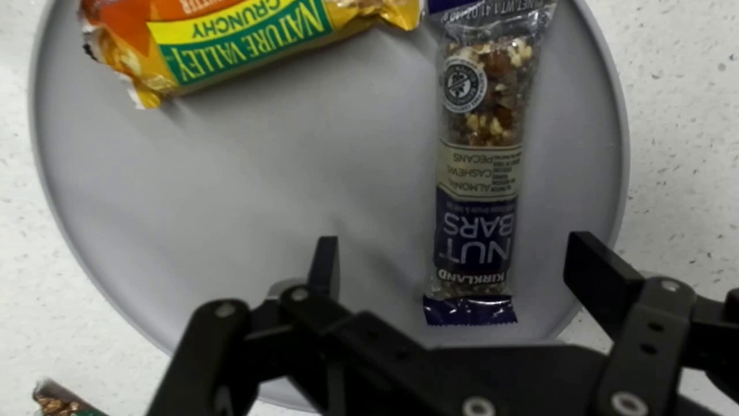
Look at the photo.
Straight-line distance, the nut bar at (x=477, y=173) to the orange granola bar at (x=247, y=46): 10 centimeters.
The 3D distance between point (x=314, y=232) and point (x=693, y=284) comes to 19 centimeters.
Point (x=693, y=284) sits 21 centimeters from the camera.
Measured in 3D, the distance from point (x=206, y=103) to point (x=644, y=294) is 18 centimeters.
Point (x=644, y=294) lies at roughly 11 centimeters from the camera.
Along the camera's viewing axis, the nut bar at (x=477, y=173) is 17 centimeters out.
